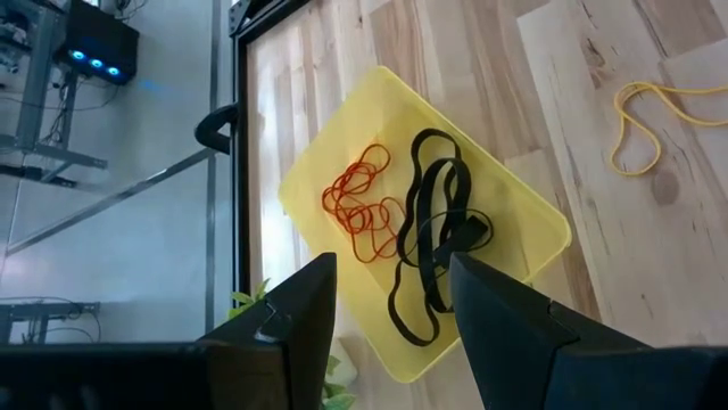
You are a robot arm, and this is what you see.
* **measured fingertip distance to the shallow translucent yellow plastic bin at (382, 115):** 335mm
